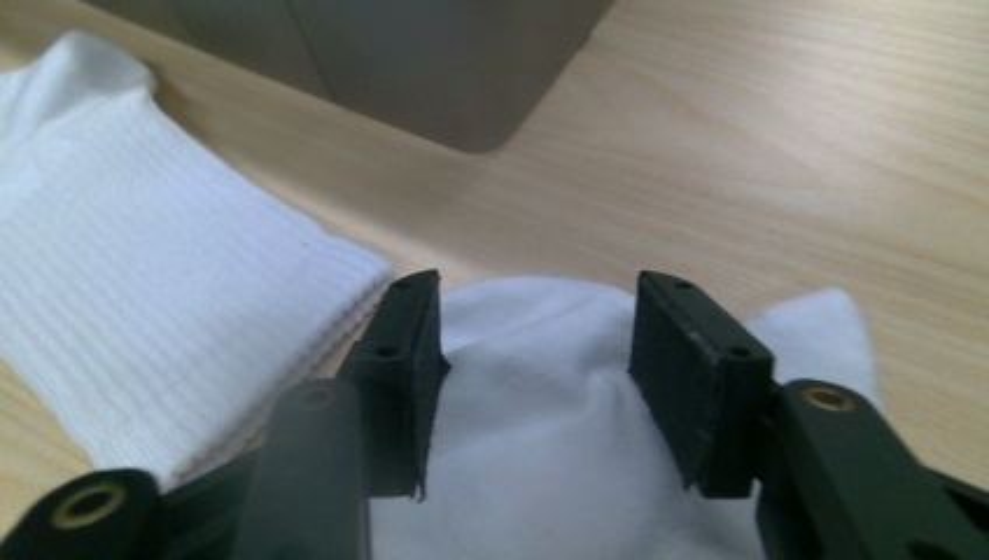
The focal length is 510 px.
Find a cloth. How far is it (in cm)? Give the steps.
Pixel: (183, 292)
Edge pixels: (30, 384), (213, 157)
Size in pixels = √((213 − 30)² + (384 − 157)²) = 292 px
True size ≈ 7.5 cm
Depth = focal length × true size / size in pixels = 510 × 7.5 / 292 = 13.1 cm
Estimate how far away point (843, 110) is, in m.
0.15
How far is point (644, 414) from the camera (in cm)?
9.3
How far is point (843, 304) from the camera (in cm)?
12.2
